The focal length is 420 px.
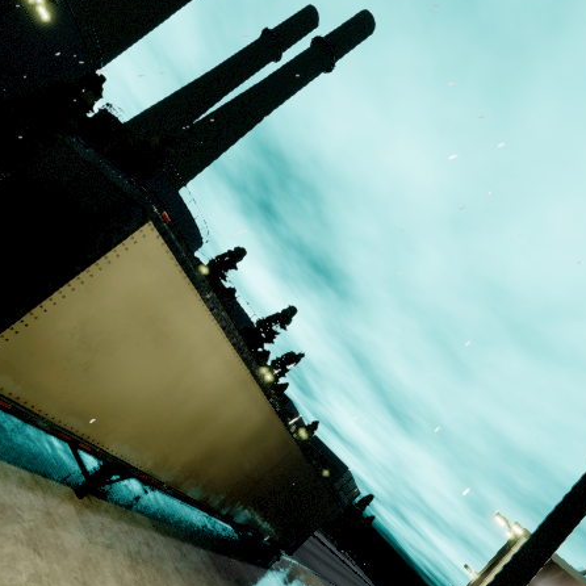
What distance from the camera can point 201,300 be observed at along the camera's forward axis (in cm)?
577

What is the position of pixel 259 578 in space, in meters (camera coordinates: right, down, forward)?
(-1.07, 8.98, 12.22)

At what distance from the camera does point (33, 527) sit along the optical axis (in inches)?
185

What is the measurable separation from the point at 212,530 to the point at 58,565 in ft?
27.0

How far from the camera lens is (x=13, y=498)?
482 centimetres

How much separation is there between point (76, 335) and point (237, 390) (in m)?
3.34

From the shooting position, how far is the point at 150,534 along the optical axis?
25.0 ft

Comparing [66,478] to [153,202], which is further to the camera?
[66,478]

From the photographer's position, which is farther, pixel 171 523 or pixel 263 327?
pixel 263 327

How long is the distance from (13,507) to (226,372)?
136 inches

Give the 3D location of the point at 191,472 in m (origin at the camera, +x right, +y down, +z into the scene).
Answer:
(-2.01, 3.51, 7.74)

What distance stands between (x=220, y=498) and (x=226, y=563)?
115 inches

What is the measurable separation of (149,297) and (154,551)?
5200mm

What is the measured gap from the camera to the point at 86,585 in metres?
4.70

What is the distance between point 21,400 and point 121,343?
1.28 m

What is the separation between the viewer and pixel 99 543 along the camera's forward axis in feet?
18.8

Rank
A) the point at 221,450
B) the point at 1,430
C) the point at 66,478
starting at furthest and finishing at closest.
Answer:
the point at 221,450, the point at 66,478, the point at 1,430

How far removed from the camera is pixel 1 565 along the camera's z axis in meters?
3.80

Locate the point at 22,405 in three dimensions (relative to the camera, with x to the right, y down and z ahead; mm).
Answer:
(-3193, 1331, 4643)

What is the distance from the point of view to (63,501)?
580cm

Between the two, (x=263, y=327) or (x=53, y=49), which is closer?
(x=53, y=49)

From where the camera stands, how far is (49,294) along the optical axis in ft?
14.0

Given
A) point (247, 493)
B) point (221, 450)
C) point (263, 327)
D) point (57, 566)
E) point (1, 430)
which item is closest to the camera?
point (57, 566)
